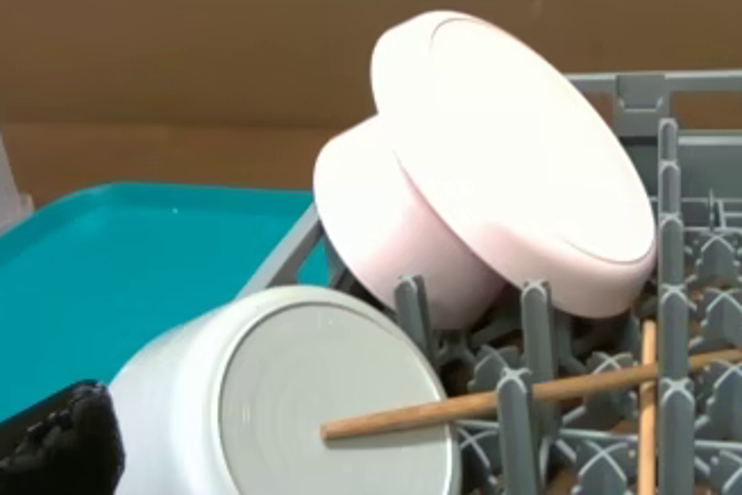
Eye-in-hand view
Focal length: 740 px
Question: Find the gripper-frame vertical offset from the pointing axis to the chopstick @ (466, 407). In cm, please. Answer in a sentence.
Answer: The gripper's vertical error to the chopstick @ (466, 407), expressed in its own frame, is 11.3 centimetres down.

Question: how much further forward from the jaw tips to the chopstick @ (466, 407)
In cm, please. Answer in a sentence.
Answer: The gripper's remaining advance to be level with the chopstick @ (466, 407) is 12.2 centimetres.

